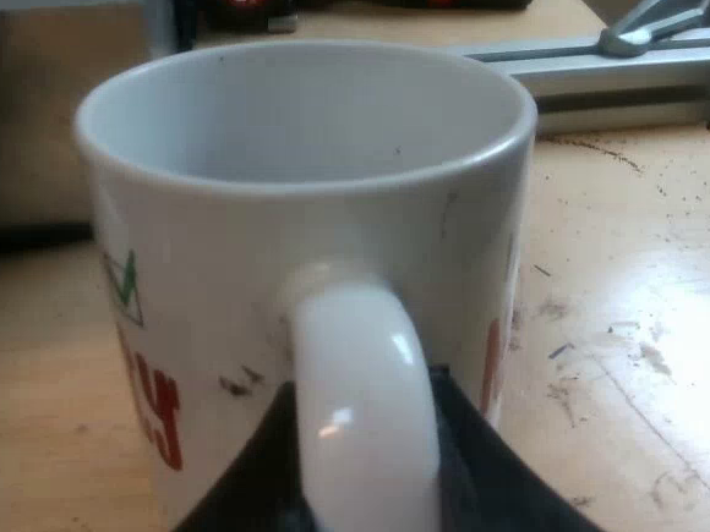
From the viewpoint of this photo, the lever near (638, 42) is 31.0cm away.
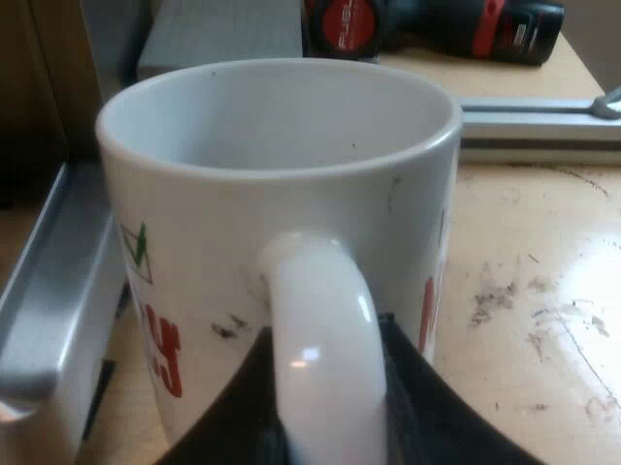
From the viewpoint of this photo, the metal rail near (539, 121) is 35.1cm away.
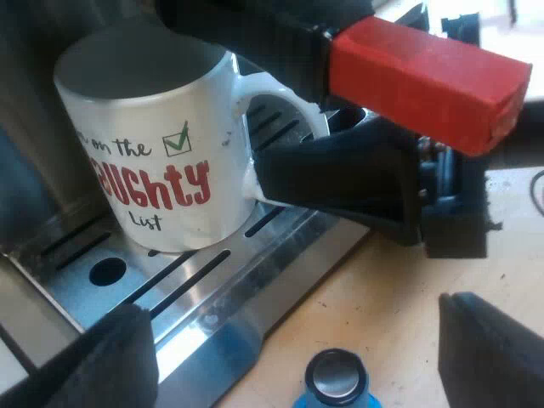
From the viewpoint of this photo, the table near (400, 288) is 30.6cm away.
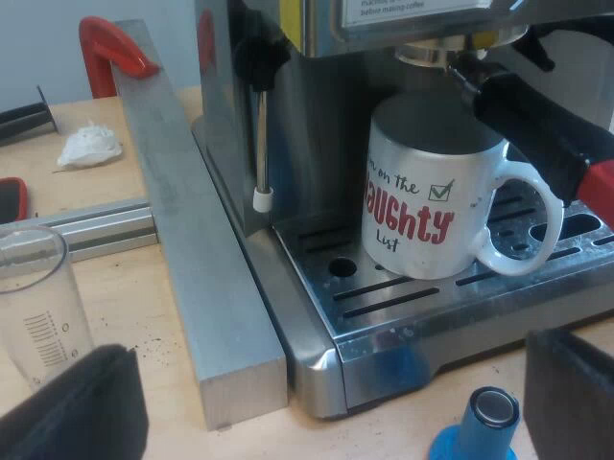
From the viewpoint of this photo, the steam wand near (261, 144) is 35.9cm away.
